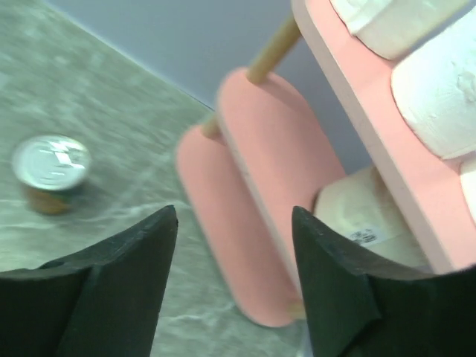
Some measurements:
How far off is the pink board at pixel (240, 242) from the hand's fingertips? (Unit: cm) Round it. 37
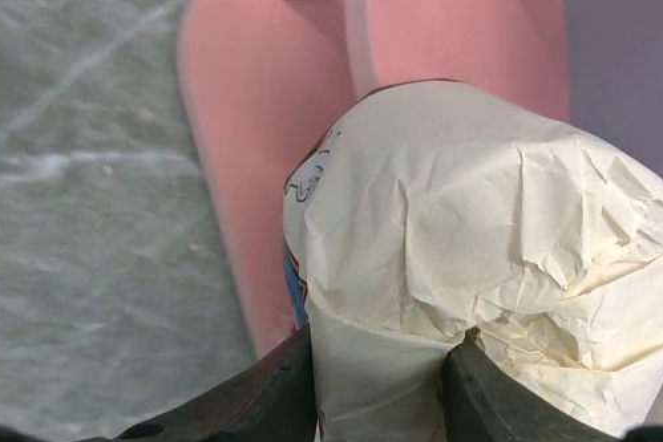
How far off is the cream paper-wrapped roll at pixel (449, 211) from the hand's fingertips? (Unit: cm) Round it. 5
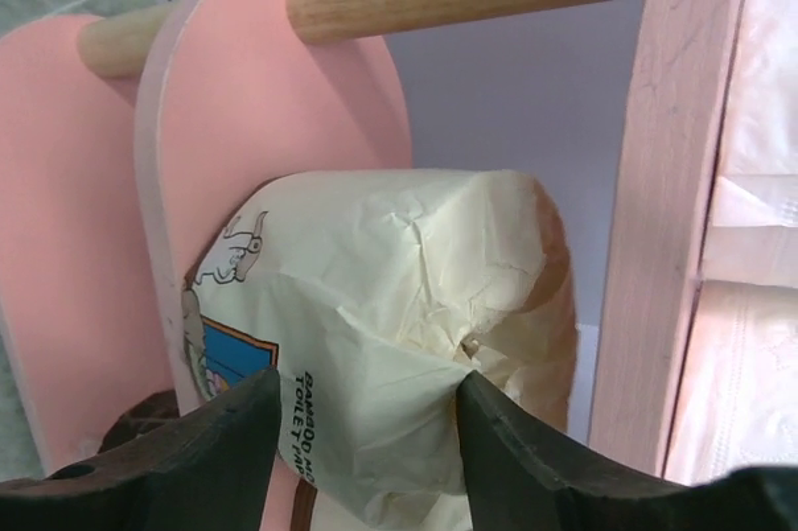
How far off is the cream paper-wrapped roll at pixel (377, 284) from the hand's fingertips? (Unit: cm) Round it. 3
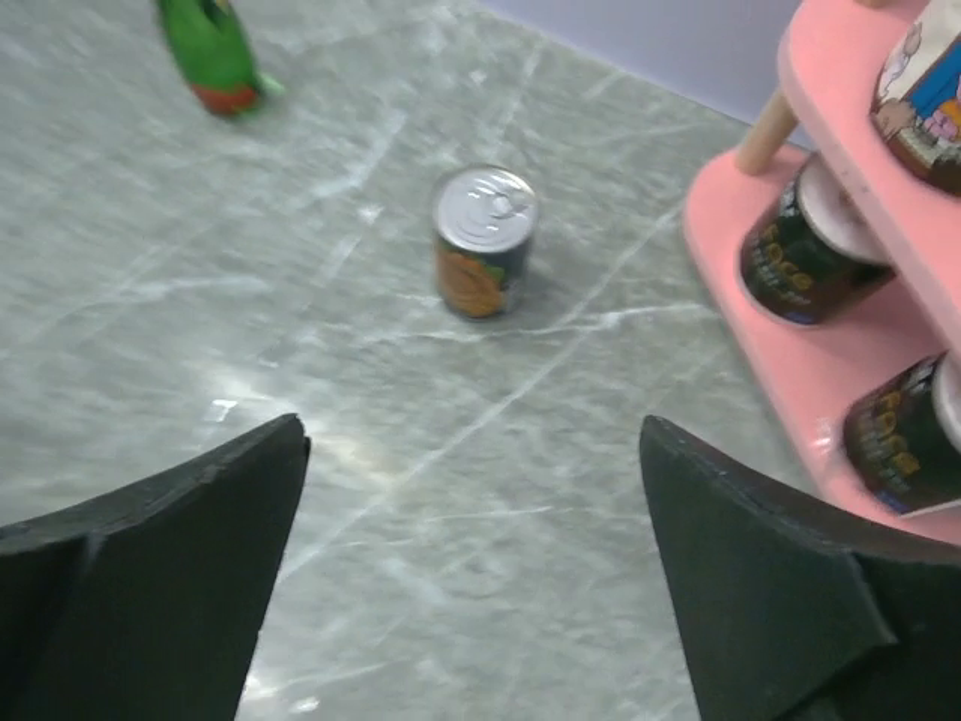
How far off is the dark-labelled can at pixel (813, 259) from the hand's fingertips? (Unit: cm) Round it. 35
